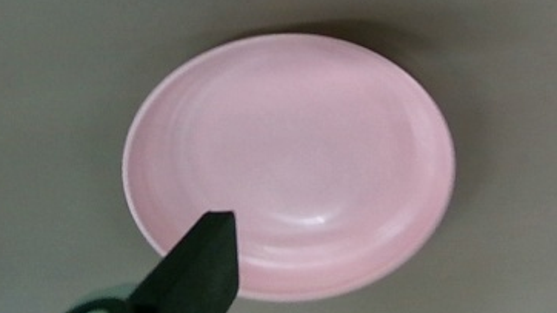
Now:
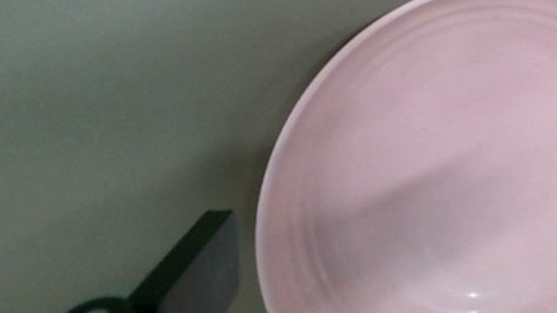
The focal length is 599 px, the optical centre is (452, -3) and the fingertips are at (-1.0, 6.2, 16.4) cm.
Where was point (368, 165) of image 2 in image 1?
[211, 122]
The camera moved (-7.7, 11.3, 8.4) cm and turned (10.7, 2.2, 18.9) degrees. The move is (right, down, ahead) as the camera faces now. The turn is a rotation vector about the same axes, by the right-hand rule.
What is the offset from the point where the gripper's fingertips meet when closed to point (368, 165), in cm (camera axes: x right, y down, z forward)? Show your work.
Match in image 1: (211, 122)
Lens distortion: small
With the camera's turn undone = (211, 122) rotated by (-10.7, -2.2, -18.9) degrees = (243, 330)
Shift in y = 330 - 165 = 165 px
Pixels from centre = 330 - (-3) = 333 px
Depth = (focal length * move down - pixels from centre * move ahead) / shift = (599 * 11.3 - 333 * 8.4) / 165 = (6768.7 - 2797.2) / 165 = 3971.5 / 165 = 24.1 cm
Right of the camera = (x - centre x) * depth / focal length = (368 - 452) * 24.1 / 599 = -3.4 cm
Down from the camera = (y - centre y) * depth / focal length = (165 - (-3)) * 24.1 / 599 = 6.8 cm
From the fingertips = (right, down, depth) - fingertips = (-3.4, 6.8, 24.1) - (-1.0, 6.2, 16.4) = (-2.4, 0.6, 7.7) cm
Between the fingers? no
